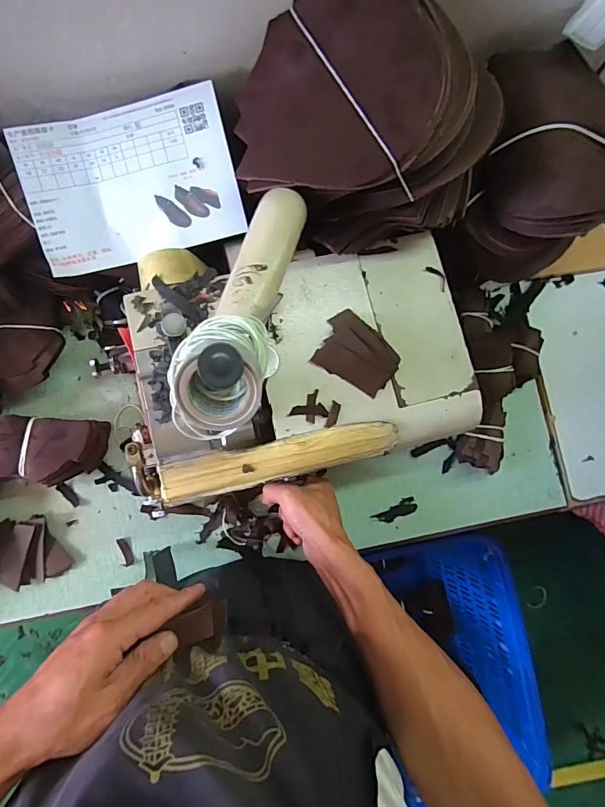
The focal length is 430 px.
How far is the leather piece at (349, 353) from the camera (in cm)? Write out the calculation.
Edges: (327, 320), (400, 362)
True size ≈ 8.5 cm
Apparent size = sqrt((400 - 327)^2 + (362 - 320)^2) = 84 px
Depth = focal length * true size / apparent size = 430 * 8.5 / 84 = 43.5 cm
